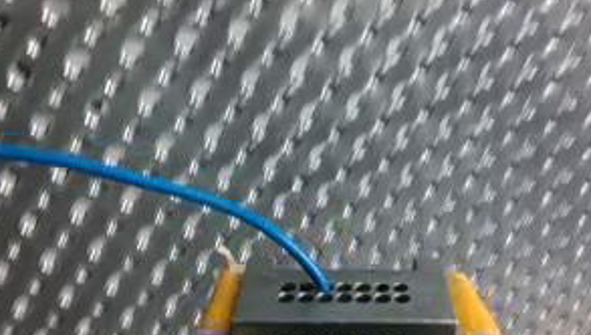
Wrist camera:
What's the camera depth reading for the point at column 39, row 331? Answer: The estimated depth of the point at column 39, row 331 from the camera is 28.3 cm.
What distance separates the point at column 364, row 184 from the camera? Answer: The point at column 364, row 184 has a depth from the camera of 27.3 cm.
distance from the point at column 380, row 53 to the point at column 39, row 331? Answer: The real-world distance between the point at column 380, row 53 and the point at column 39, row 331 is approximately 19.7 cm.
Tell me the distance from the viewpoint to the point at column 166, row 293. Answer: The camera is separated from the point at column 166, row 293 by 28.2 cm.
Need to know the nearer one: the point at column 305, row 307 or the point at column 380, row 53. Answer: Measured from the camera, the closer of the point at column 305, row 307 and the point at column 380, row 53 is the point at column 305, row 307.
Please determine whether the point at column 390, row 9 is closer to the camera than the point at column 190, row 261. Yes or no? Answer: yes
